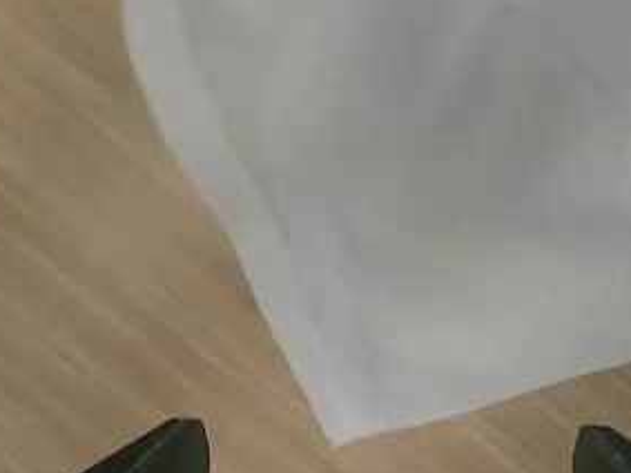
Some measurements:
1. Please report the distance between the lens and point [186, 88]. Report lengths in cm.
24.9 cm
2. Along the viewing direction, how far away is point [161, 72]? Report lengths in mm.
249 mm
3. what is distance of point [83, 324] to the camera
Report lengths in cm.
26.8 cm
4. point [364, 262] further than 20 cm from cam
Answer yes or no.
yes
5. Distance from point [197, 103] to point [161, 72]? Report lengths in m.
0.012 m
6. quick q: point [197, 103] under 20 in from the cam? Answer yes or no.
yes
